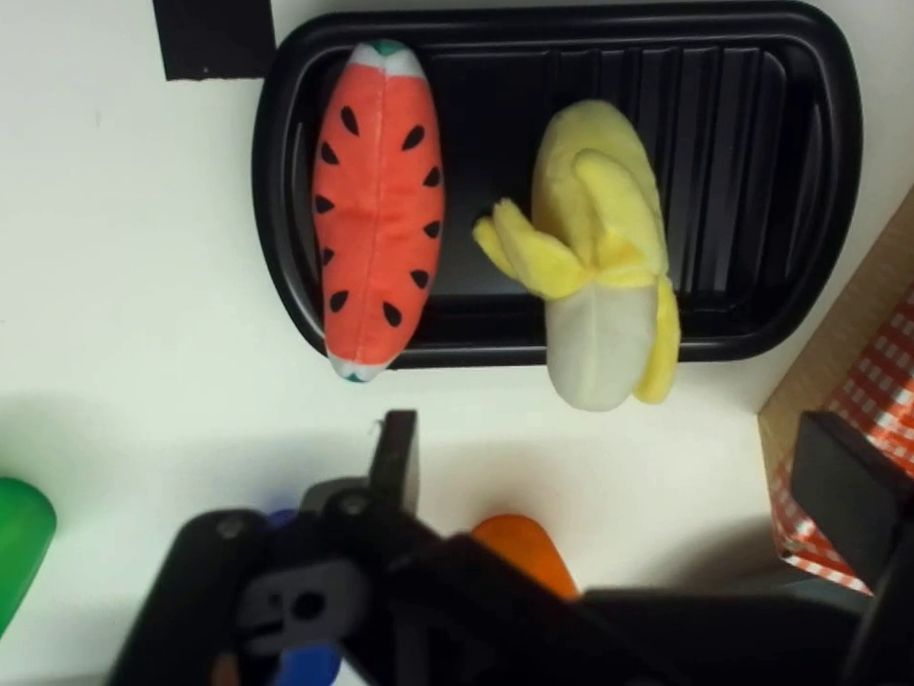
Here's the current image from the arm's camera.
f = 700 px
**Is there more horizontal room between the black plate located at (725, 74) and the right edge of the photo than between it and the left edge?**
no

**Someone sees this photo directly on a screen. Which half, right or left, should they look at to find the part of the black plate located at (725, 74)?**
right

